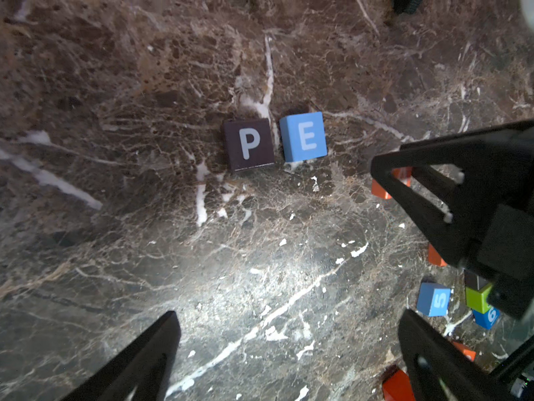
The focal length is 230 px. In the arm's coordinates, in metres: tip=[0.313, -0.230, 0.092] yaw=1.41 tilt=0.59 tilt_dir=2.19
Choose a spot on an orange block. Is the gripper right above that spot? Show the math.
Orange block: at (397, 387)
Spot straight below the gripper: (243, 262)
Gap right in the picture ≈ 0.156 m
Gap up in the picture ≈ -0.143 m
Picture right, in the arm's axes = (cos(yaw), sin(yaw)) = (cos(1.41), sin(1.41)) = (0.160, 0.987)
Picture up, in the arm's axes = (-sin(yaw), cos(yaw)) = (-0.987, 0.160)
Move = gap right × picture right + gap up × picture up = 0.156 × (0.160, 0.987) + (-0.143) × (-0.987, 0.160) = (0.166, 0.131) m
Target = tip + move = (0.313, -0.230) + (0.166, 0.131) = (0.479, -0.099) m
Distance to move = √(0.166² + 0.131²) = 0.211 m
Lined up (within 0.02 m)? 0.211 ≥ 0.02, so no
